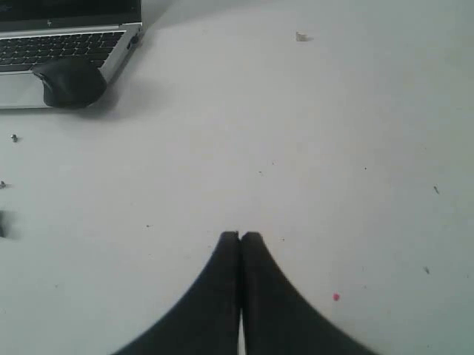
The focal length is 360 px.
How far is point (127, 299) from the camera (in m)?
0.250
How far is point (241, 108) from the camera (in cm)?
39.9
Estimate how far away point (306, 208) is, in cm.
29.0
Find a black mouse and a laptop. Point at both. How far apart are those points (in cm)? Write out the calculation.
Black mouse: pixel (75, 84), depth ≈ 38.7 cm
Laptop: pixel (41, 31), depth ≈ 56.0 cm
Offset across the image ≈ 17.1 cm
Depth offset = 56.0 - 38.7 = 17.3 cm
Total distance = √(offset across the image² + depth offset²) = √(17.1² + 17.3²) = 24.3 cm
